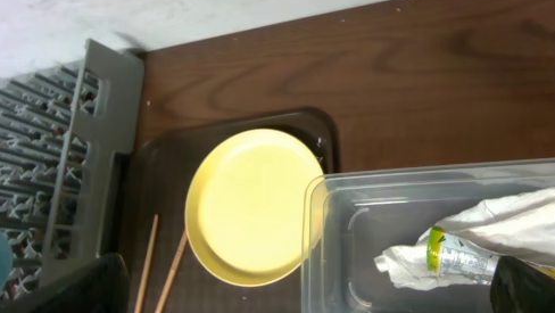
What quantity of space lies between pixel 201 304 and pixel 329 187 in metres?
0.232

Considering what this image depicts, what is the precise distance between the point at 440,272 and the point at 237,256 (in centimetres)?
23.0

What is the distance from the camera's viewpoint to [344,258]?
15.31 inches

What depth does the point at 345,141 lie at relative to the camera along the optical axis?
1.441 feet

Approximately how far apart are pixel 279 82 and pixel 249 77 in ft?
0.157

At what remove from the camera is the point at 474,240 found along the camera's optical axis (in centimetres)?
32.5

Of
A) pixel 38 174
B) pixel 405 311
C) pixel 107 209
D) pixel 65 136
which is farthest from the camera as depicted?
pixel 38 174

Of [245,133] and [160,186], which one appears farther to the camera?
[160,186]

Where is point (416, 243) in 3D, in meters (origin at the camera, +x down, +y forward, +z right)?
(0.088, 0.369, 0.143)

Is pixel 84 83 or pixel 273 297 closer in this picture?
pixel 273 297

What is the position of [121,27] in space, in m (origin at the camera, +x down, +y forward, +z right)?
(-0.193, 0.566, -0.233)

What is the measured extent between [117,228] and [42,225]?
13.8cm

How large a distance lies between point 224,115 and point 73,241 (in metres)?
0.247

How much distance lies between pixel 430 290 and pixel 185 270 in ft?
0.952

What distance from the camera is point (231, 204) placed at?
0.470 meters

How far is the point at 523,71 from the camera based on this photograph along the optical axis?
378 mm

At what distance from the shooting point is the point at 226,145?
0.481 metres

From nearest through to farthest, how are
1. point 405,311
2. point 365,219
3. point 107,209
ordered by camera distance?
point 405,311 < point 365,219 < point 107,209

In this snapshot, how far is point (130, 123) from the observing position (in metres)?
0.576

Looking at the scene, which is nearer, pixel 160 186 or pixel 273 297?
pixel 273 297

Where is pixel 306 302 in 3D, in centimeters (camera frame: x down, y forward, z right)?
(12.1, 30.6, 2.5)

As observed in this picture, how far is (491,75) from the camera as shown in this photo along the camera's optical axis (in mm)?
391

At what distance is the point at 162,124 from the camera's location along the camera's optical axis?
1.854 ft
